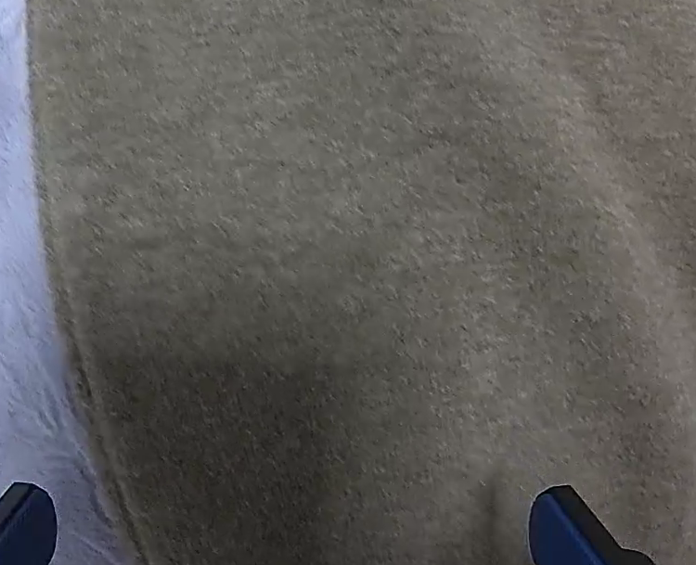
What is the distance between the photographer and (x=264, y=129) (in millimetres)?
110

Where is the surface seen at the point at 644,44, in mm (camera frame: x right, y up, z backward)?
(79, 63, -128)

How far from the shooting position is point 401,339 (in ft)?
0.376

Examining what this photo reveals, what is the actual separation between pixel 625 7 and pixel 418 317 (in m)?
0.101

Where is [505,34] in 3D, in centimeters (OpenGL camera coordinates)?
(3.6, 5.6, -11.9)

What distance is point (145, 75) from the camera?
0.105 metres

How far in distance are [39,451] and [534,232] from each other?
0.122 metres

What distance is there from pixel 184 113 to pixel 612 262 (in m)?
0.097

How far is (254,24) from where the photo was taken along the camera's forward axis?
110 mm

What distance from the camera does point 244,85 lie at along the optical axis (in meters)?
0.109

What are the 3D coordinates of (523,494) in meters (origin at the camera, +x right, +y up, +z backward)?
(0.042, -0.048, -0.123)

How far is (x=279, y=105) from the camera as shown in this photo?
11.0 cm

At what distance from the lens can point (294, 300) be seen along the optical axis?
11.0 centimetres

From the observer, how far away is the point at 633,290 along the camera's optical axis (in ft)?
0.404

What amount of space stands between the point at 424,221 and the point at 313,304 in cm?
2.8

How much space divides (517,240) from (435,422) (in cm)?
4.2

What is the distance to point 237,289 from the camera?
4.26 inches

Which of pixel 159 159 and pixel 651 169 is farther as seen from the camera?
pixel 651 169

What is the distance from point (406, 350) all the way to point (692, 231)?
84 millimetres
